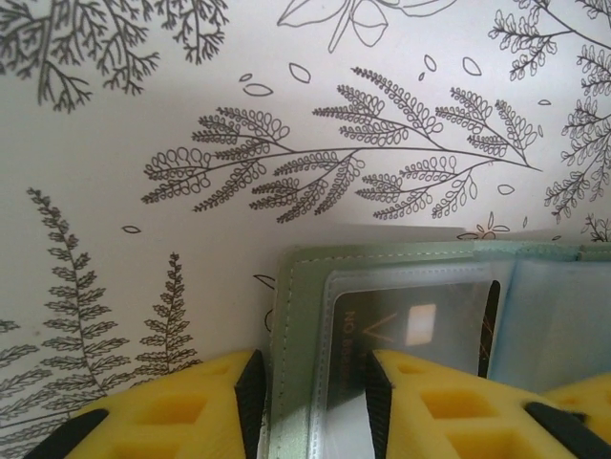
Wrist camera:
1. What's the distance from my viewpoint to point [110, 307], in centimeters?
From the look of it, point [110, 307] is 7.9 centimetres from the camera.
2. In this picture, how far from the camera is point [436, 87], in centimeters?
The distance between the lens and point [436, 87] is 9.5 centimetres.
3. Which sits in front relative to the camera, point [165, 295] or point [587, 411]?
Comparing how far point [165, 295] and point [587, 411] are from the camera, the nearer is point [165, 295].
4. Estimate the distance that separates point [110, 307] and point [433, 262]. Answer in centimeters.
In the real scene, point [110, 307] and point [433, 262] are separated by 7.9 centimetres, point to point.
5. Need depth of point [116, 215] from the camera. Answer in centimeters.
In this image, the depth of point [116, 215] is roughly 7.5 centimetres.
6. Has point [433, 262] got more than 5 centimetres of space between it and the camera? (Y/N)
Y
